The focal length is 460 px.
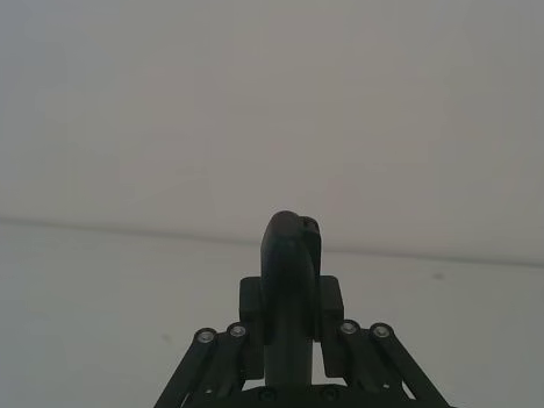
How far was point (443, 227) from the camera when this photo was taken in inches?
22.80

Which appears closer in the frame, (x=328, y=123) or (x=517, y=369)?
(x=517, y=369)

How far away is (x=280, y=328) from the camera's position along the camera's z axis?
0.501ft

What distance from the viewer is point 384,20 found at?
1.581 ft

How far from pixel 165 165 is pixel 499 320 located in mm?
431

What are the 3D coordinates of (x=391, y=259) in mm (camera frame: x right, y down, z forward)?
(144, 67, 552)

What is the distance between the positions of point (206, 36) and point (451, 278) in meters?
0.393

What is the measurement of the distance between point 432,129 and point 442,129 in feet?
0.035

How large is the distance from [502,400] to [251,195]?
35.7cm

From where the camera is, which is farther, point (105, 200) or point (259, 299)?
point (105, 200)

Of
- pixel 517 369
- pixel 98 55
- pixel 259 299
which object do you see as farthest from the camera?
pixel 98 55

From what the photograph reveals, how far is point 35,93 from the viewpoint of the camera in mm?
569

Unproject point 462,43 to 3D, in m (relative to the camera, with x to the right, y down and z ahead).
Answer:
(0.204, -0.172, 0.484)

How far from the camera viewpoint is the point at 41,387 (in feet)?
1.200

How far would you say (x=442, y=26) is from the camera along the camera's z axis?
478mm

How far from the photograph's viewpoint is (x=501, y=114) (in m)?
0.514

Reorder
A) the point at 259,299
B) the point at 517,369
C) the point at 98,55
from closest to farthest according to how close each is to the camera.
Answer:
the point at 259,299 < the point at 517,369 < the point at 98,55

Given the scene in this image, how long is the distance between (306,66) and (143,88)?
0.199 metres

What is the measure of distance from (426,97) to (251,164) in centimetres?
22.4

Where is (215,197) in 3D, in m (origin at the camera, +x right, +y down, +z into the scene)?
(-0.075, -0.010, 0.612)

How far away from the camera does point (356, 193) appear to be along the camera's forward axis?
583 millimetres

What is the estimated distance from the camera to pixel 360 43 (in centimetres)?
49.7
